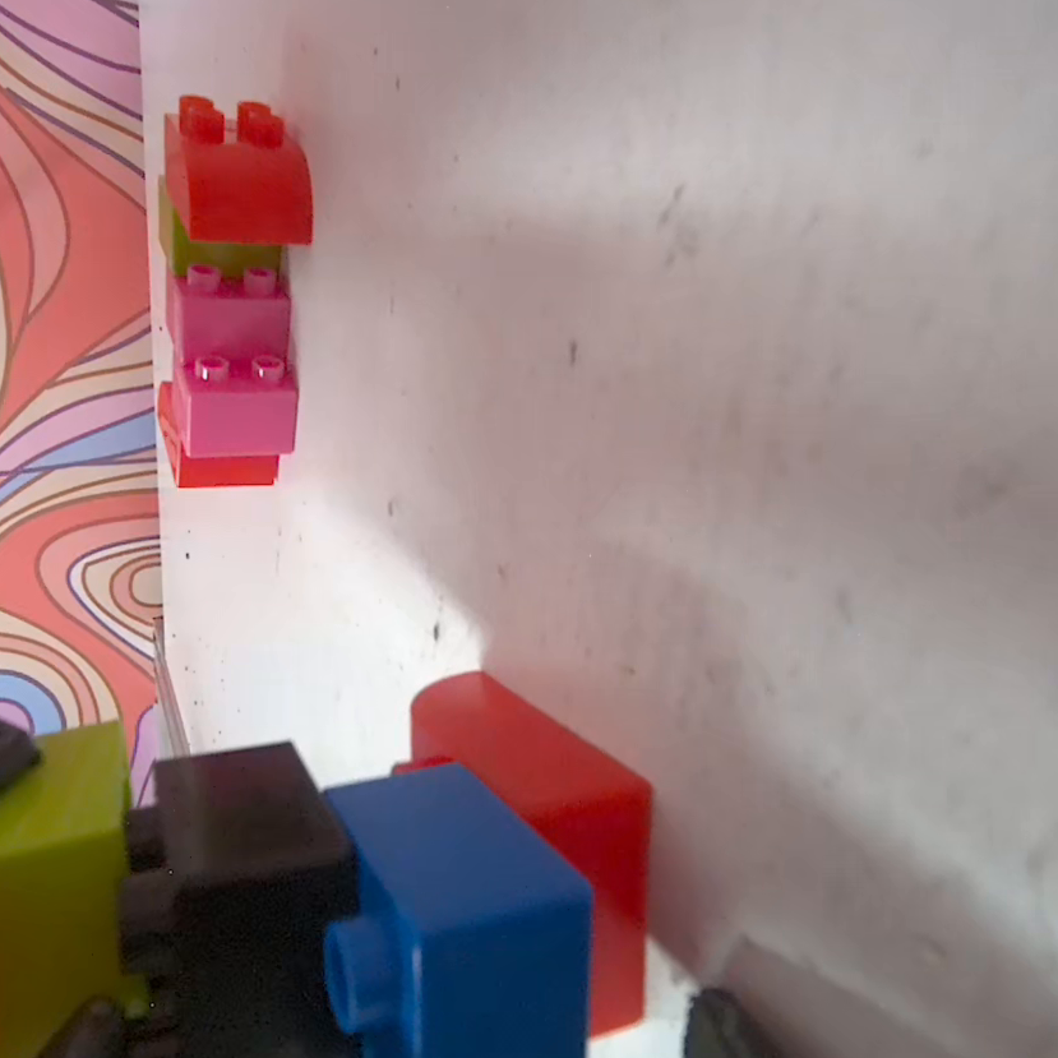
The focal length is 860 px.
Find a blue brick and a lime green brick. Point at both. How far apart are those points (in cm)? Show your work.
Blue brick: at (460, 964), depth ≈ 7.9 cm
Lime green brick: at (35, 853), depth ≈ 9.5 cm
Difference in the image plane ≈ 4.7 cm
Depth difference = 9.5 − 7.9 = 1.6 cm
Straight-line distance = √(difference in the image plane² + depth difference²) = √(4.7² + 1.6²) = 5.0 cm
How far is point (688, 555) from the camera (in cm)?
9.8
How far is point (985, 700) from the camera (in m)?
0.067
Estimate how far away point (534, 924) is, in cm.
8.2
